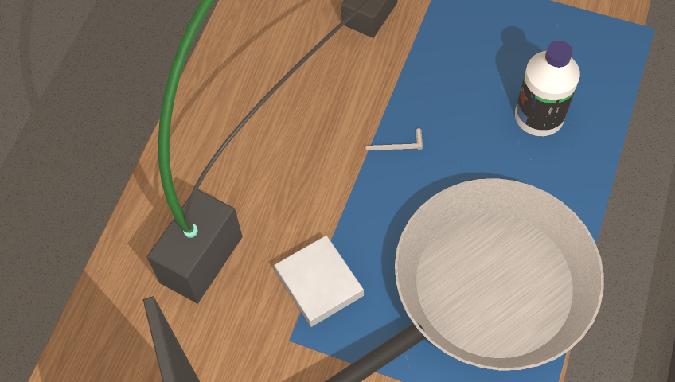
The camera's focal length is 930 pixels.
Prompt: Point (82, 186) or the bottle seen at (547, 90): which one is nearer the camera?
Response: bottle seen at (547, 90)

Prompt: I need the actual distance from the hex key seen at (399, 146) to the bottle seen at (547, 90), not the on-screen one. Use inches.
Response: 7.9

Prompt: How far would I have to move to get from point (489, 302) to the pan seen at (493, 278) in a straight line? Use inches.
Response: 1.2

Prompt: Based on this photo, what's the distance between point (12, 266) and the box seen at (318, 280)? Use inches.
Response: 51.6

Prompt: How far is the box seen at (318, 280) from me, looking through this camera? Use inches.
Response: 43.1

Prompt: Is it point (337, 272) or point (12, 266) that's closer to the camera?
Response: point (337, 272)

